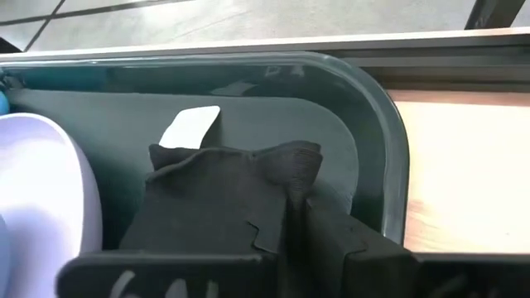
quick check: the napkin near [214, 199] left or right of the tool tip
left
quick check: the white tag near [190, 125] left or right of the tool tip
left
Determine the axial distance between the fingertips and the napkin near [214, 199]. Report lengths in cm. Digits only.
1.2
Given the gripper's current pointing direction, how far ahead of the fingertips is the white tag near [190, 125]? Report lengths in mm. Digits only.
86
